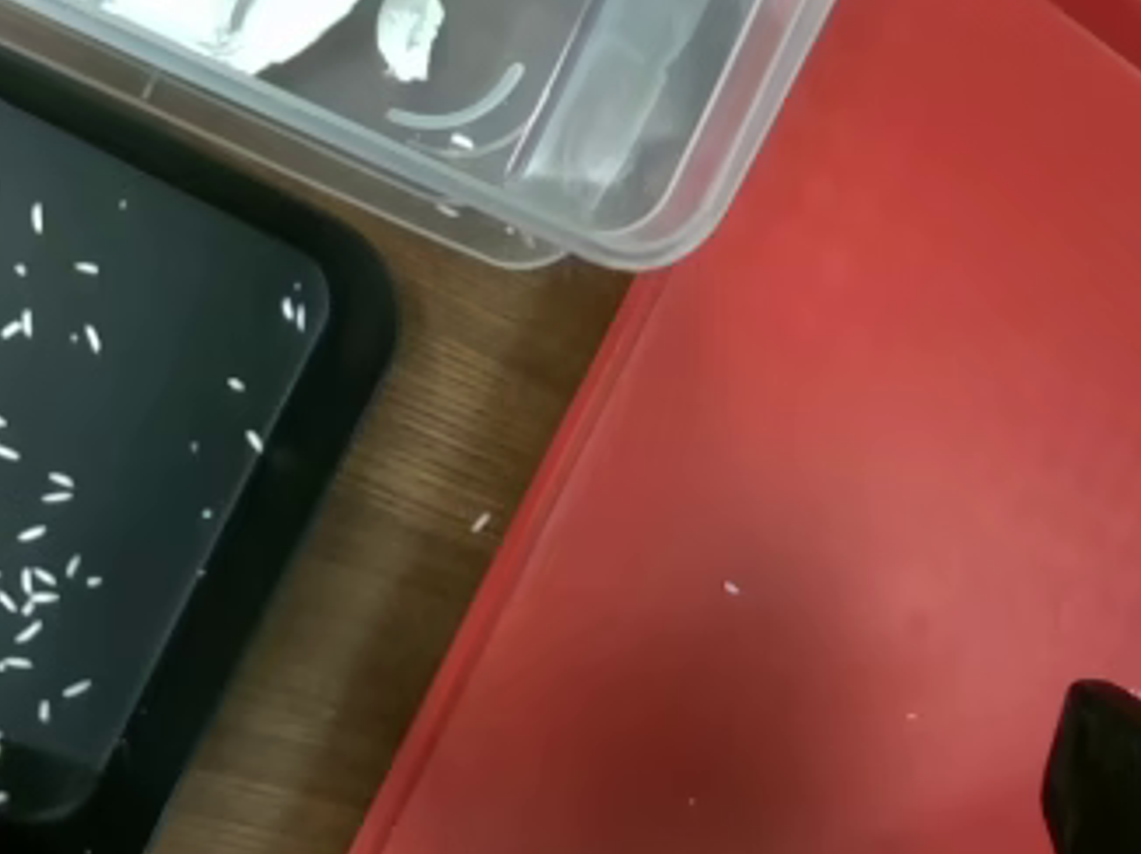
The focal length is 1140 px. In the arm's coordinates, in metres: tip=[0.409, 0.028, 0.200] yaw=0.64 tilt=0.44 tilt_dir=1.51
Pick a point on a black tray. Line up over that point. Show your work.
Black tray: at (243, 295)
Where the gripper would land: (266, 372)
Error right in the picture ≈ -0.005 m
Error up in the picture ≈ 0.020 m
Picture right, in the arm's axes = (cos(yaw), sin(yaw)) = (cos(0.64), sin(0.64)) = (0.802, 0.597)
Picture up, in the arm's axes = (-sin(yaw), cos(yaw)) = (-0.597, 0.802)
Move = error right × picture right + error up × picture up = -0.005 × (0.802, 0.597) + 0.020 × (-0.597, 0.802) = (-0.016, 0.013) m
Target = tip + move = (0.409, 0.028) + (-0.016, 0.013) = (0.393, 0.041) m
Length of the move = √((-0.016)² + 0.013²) = 0.021 m
Lined up before the move (within 0.02 m)? 0.021 ≥ 0.02, so no
